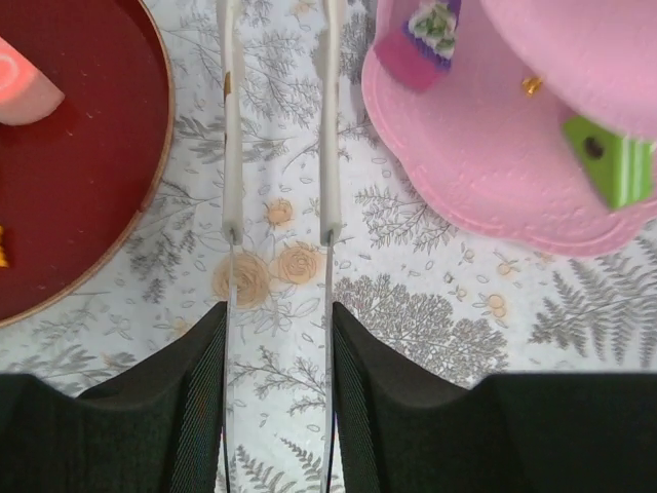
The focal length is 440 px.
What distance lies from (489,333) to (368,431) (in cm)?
26.5

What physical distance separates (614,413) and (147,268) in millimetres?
302

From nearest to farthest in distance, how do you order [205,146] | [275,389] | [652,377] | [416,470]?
[652,377] < [416,470] < [275,389] < [205,146]

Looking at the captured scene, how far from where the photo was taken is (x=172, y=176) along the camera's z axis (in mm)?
311

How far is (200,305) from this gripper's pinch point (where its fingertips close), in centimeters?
16.7

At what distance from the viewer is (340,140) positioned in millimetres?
328

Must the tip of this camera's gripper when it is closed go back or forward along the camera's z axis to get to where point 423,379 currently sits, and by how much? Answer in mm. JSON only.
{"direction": "back", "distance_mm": 64}

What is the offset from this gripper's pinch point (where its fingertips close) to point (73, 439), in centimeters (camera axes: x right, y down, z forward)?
(-1.0, -0.1, -10.7)

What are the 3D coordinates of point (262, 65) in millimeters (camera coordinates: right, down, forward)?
(-51, -138, 333)

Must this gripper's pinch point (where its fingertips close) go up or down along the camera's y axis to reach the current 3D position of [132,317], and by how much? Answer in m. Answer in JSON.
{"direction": "down", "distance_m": 0.029}

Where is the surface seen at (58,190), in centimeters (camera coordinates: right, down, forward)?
(-19.3, -4.0, 29.7)

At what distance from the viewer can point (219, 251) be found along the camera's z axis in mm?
306

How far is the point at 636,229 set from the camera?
320 millimetres

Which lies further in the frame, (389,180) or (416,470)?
(389,180)

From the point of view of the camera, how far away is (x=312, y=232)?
1.032 feet

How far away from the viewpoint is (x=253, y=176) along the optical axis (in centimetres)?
31.7

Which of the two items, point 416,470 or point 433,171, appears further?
point 433,171

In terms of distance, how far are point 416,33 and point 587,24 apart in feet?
0.32

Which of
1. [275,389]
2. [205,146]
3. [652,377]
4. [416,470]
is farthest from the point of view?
[205,146]

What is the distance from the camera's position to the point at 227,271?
11.96 inches

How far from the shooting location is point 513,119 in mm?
341

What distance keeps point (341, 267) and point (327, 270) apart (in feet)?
0.03

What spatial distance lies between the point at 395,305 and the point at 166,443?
0.853ft

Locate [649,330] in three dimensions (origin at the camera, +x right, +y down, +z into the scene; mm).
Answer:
(224, 59, 328)

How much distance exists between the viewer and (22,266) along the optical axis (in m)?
0.28

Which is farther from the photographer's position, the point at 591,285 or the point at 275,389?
the point at 591,285

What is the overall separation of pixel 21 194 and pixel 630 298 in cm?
44.0
